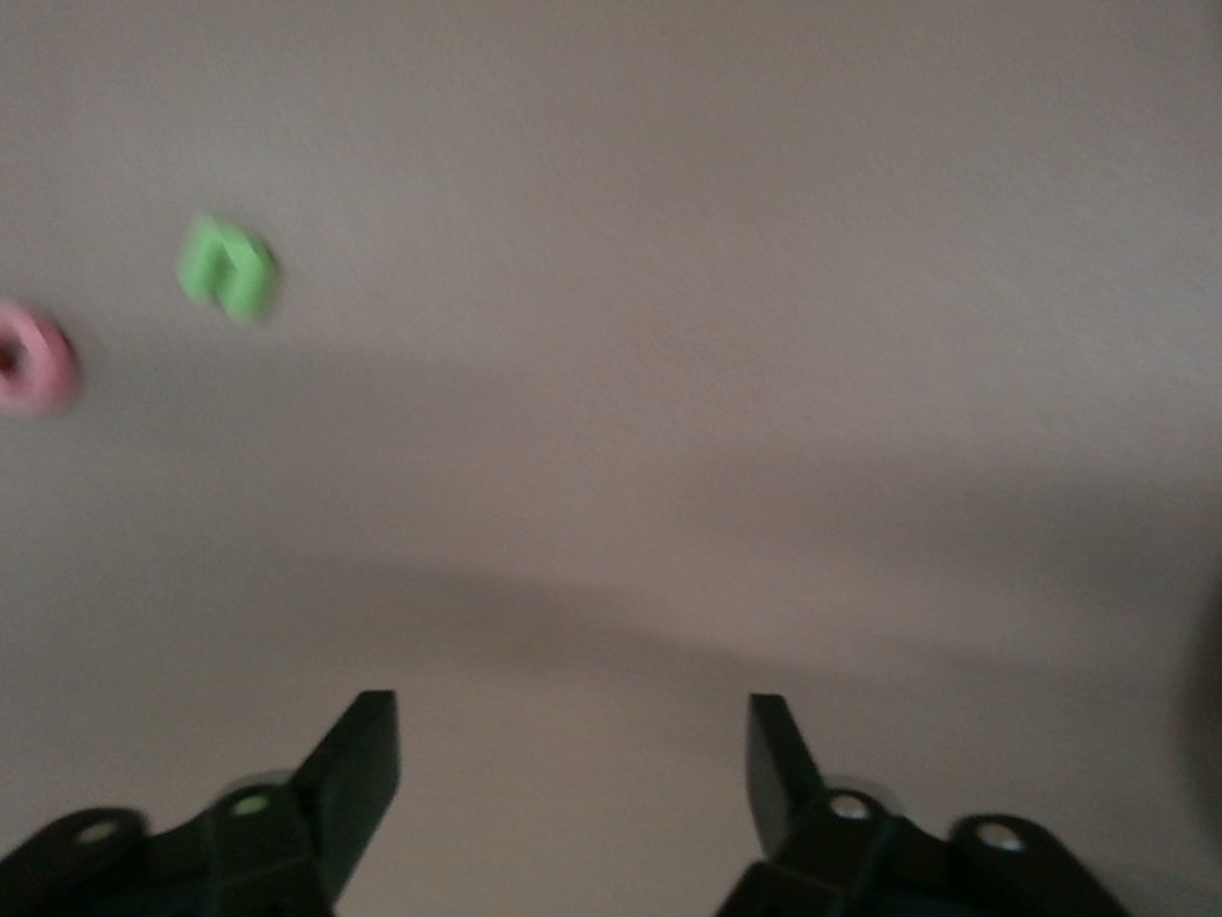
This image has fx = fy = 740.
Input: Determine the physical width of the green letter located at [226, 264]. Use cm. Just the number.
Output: 3.3
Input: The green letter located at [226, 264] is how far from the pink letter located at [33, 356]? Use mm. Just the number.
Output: 72
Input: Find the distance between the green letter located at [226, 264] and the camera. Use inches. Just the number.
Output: 9.4
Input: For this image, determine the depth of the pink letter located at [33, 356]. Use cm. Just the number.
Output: 24.2
